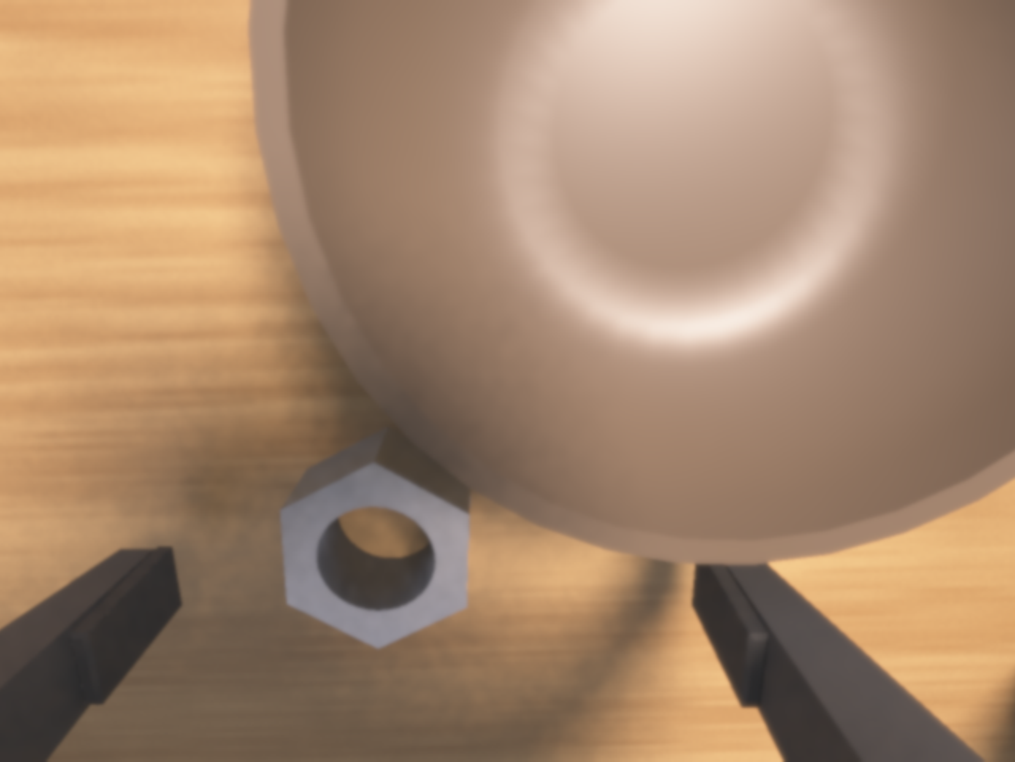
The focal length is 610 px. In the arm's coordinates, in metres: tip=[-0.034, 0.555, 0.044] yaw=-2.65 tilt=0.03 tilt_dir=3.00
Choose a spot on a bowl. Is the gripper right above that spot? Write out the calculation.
Bowl: at (723, 248)
Spot straight below the gripper: (438, 534)
Error right in the picture ~ 0.040 m
Error up in the picture ~ 0.045 m
Picture right, in the arm's axes = (cos(yaw), sin(yaw)) = (cos(-2.65), sin(-2.65)) = (-0.882, -0.472)
Picture up, in the arm's axes = (-sin(yaw), cos(yaw)) = (0.472, -0.882)
Move = error right * picture right + error up * picture up = 0.040 * (-0.882, -0.472) + 0.045 * (0.472, -0.882) = (-0.014, -0.059) m
Target = tip + move = (-0.034, 0.555) + (-0.014, -0.059) = (-0.048, 0.496) m
Distance to move = sqrt((-0.014)**2 + (-0.059)**2) = 0.061 m
Lined up (within 0.02 m)? 0.061 >= 0.02, so no
